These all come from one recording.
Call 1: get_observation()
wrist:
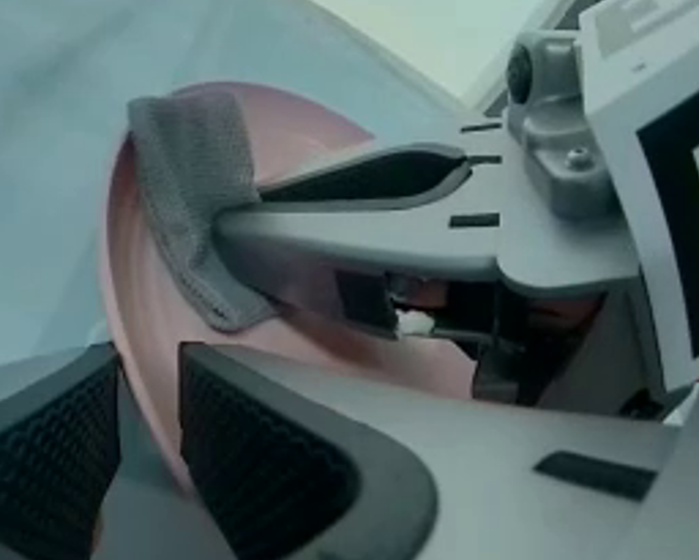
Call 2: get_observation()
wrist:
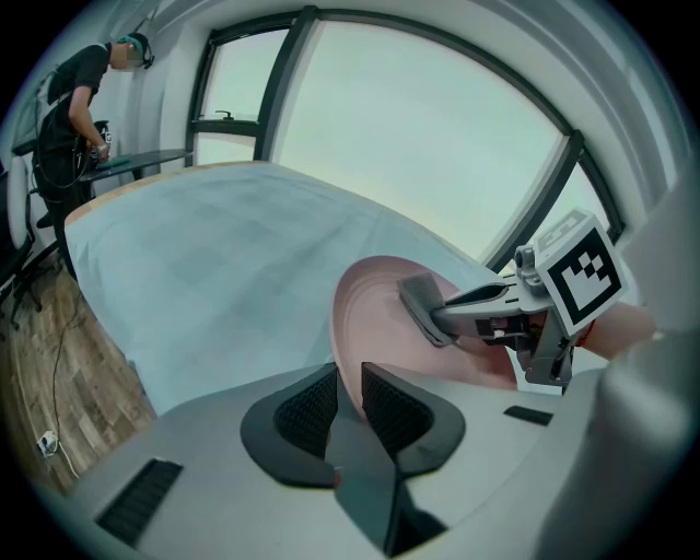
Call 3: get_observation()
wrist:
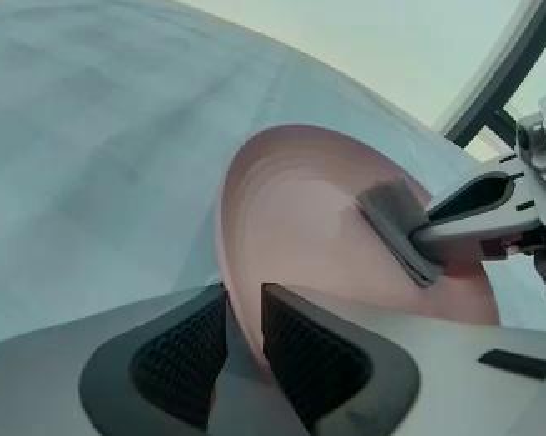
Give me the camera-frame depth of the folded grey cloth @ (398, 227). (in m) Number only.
0.213
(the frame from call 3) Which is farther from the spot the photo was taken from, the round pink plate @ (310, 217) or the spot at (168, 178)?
round pink plate @ (310, 217)
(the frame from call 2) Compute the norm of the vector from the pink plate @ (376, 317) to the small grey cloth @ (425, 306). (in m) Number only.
0.067
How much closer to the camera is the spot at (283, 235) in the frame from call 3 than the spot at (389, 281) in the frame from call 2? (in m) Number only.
0.062
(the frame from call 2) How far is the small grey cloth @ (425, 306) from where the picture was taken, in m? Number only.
0.192
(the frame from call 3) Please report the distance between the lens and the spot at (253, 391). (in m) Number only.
0.124
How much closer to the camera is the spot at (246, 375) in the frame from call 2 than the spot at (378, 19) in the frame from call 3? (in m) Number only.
0.576
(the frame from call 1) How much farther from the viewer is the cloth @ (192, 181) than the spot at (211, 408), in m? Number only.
0.042
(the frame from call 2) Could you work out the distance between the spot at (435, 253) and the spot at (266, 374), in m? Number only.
0.472
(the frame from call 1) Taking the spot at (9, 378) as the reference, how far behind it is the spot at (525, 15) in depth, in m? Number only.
0.842
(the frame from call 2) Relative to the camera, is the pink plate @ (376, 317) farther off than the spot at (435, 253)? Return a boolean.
False
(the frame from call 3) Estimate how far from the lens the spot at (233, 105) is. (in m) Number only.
0.248
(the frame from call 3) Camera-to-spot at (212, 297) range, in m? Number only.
0.101
